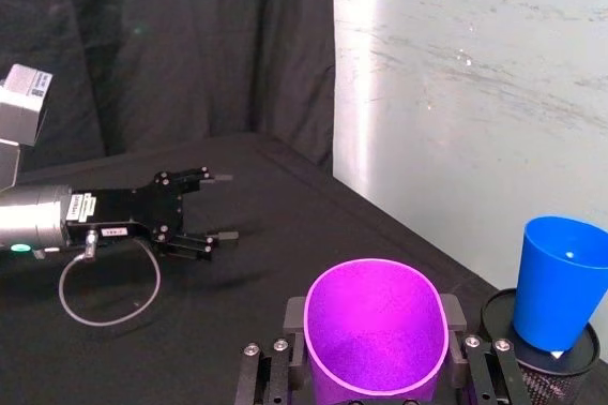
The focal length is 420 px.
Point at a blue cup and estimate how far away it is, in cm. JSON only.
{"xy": [567, 303], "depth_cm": 27.0}
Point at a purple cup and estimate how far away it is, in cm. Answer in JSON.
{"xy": [375, 314], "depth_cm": 17.0}
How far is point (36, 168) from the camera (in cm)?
72.4
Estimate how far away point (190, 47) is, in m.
0.789
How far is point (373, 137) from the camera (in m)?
1.101
